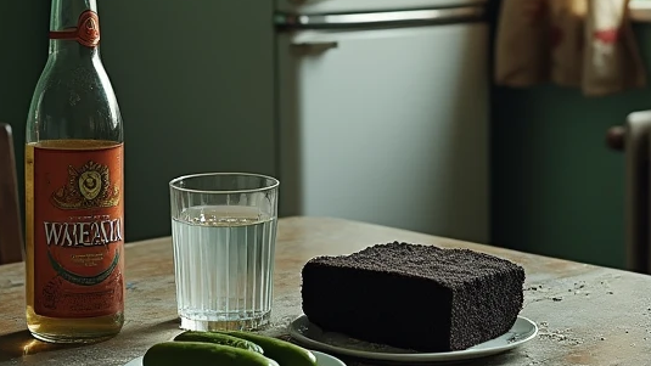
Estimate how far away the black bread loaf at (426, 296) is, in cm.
134.2
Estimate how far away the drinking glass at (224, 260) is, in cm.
137.8
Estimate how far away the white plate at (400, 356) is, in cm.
132.5
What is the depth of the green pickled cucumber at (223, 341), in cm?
124.7
